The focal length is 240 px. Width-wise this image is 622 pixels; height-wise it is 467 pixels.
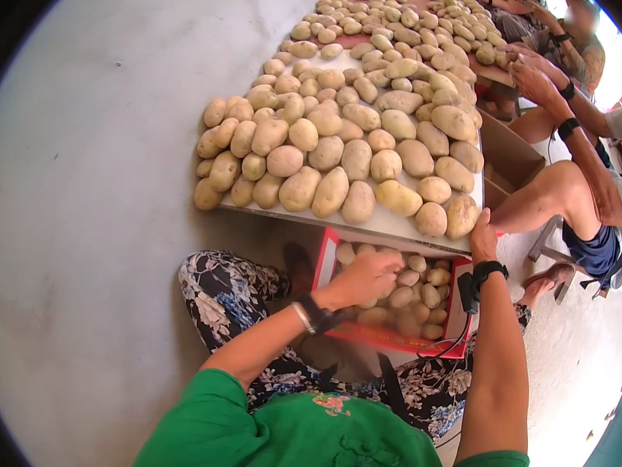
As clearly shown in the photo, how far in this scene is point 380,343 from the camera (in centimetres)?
50.0

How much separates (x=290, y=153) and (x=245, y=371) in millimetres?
351

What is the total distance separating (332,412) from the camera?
0.748 feet

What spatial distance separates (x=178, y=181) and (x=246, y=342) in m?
0.352

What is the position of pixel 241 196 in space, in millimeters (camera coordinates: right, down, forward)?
(-136, -74, 454)

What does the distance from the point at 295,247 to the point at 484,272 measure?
59.3 cm

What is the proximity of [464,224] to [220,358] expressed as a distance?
418 mm

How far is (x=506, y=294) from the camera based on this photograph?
22.3 cm

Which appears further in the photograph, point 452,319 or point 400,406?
point 452,319

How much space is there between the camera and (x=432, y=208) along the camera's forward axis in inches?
13.69

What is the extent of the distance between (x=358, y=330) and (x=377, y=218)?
298 mm

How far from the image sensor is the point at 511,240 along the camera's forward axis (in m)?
0.668

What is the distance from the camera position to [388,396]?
0.377 metres

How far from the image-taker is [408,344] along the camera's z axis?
497mm

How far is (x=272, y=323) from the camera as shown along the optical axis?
0.307 m

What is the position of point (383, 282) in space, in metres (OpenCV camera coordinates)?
(0.110, 0.074, 0.348)

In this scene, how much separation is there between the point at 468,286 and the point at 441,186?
0.566 feet

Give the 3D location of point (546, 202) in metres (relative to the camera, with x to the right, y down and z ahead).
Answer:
(0.460, -0.073, 0.295)

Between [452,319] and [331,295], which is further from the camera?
[452,319]

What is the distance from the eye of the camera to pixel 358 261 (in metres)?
0.346

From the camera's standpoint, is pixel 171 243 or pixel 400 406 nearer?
pixel 400 406
